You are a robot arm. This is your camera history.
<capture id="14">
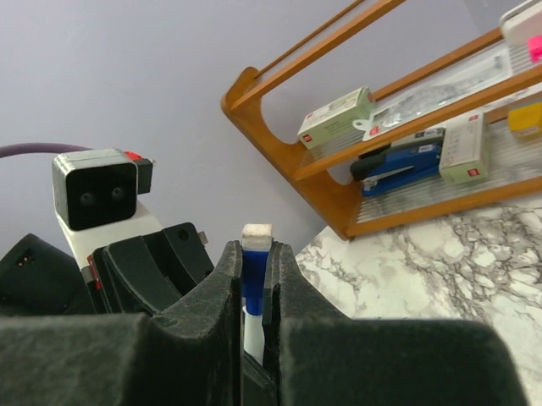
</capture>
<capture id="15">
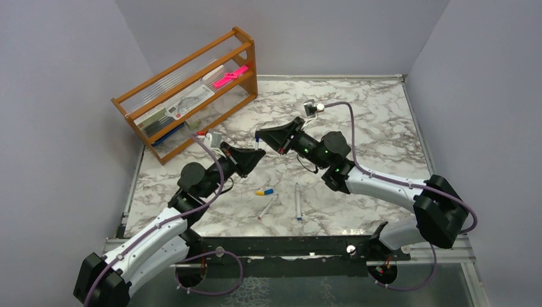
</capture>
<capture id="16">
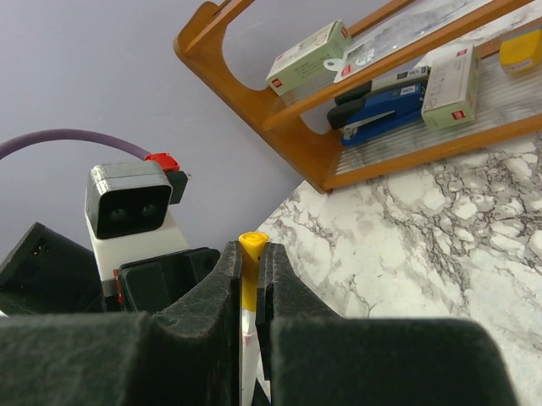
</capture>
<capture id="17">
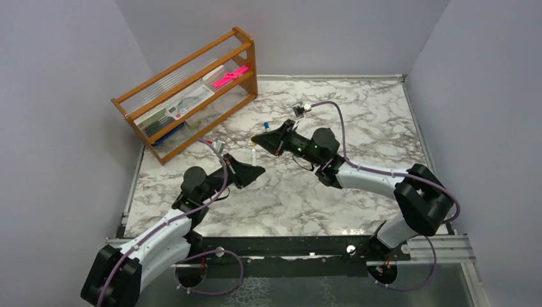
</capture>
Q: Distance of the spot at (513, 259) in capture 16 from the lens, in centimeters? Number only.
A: 32.6
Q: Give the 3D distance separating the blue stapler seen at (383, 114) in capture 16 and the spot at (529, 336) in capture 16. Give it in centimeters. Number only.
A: 34.8
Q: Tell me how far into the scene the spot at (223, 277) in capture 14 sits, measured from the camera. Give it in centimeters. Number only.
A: 10.4
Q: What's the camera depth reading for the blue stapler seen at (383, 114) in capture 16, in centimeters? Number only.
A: 53.7
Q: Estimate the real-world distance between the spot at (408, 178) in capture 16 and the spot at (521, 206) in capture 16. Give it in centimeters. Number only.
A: 14.8
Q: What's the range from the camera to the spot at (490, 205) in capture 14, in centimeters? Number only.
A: 46.7
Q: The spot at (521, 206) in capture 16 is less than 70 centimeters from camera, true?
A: yes
